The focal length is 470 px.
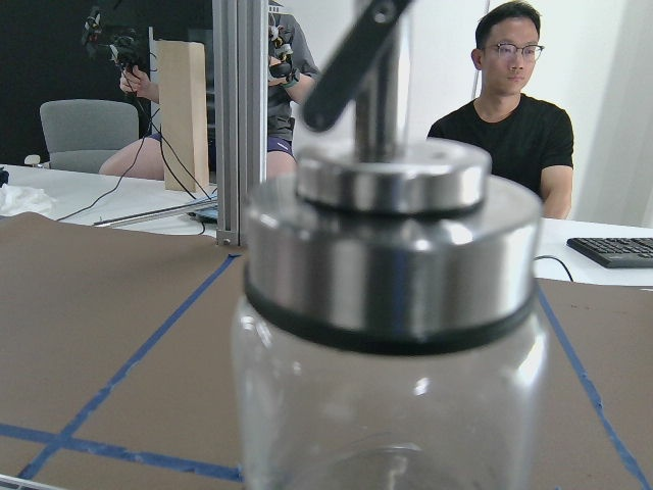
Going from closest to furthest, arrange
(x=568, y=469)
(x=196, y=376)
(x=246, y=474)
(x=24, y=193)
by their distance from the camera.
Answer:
(x=246, y=474) < (x=568, y=469) < (x=196, y=376) < (x=24, y=193)

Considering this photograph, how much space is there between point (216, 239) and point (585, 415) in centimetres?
48.4

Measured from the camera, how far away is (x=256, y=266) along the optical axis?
0.35m

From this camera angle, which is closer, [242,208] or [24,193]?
[242,208]

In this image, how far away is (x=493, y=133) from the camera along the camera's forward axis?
149.8 cm

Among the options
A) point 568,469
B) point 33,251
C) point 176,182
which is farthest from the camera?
point 176,182

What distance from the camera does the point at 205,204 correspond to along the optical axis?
3.493 feet

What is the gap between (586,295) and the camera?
0.59m

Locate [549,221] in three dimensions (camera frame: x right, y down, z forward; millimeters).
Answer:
(587, -59, 1249)

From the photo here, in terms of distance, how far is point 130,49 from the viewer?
4.592ft

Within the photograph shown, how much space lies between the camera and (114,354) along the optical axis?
42.0cm

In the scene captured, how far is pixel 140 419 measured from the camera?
0.35m

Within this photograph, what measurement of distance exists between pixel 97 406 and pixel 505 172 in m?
1.38

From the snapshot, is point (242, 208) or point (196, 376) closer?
point (196, 376)

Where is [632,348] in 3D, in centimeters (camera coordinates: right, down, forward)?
(31.1, 10.8, 48.1)

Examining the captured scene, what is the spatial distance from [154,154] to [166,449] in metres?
1.34

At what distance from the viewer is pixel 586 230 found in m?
1.19

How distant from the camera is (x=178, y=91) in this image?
1.25 m

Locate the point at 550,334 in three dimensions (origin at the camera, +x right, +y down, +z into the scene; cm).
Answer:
(23.5, 9.6, 49.8)

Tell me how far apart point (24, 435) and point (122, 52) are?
1330mm

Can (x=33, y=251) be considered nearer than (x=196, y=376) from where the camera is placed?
No

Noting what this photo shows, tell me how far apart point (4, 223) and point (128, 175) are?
827 millimetres

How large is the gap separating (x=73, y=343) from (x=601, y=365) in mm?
494
